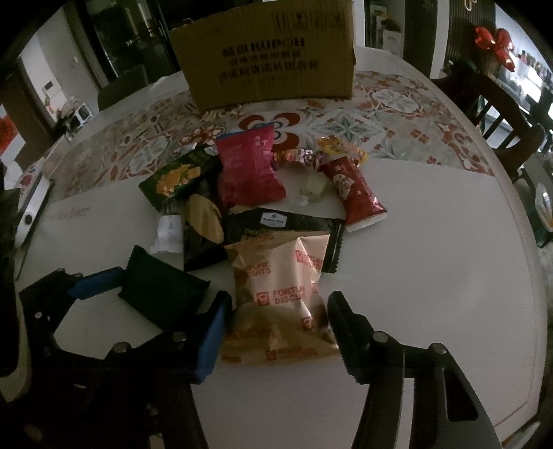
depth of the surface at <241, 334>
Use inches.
3.9 inches

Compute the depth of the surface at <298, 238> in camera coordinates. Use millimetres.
119 millimetres

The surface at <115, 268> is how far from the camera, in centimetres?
14.3 centimetres

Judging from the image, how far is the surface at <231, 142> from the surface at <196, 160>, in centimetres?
4.1 centimetres

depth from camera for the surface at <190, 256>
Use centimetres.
14.5 centimetres

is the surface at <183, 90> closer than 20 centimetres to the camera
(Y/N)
N

